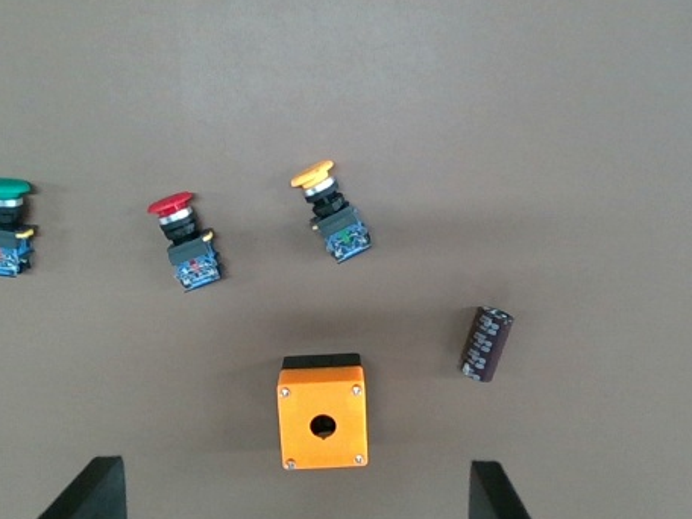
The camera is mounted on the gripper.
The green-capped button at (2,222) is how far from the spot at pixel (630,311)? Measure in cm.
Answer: 55.5
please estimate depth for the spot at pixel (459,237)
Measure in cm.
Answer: 51.8
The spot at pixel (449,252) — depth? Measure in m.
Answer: 0.521
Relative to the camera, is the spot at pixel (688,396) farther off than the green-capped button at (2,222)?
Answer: yes
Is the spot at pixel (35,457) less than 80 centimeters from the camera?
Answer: yes
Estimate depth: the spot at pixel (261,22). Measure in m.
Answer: 0.474
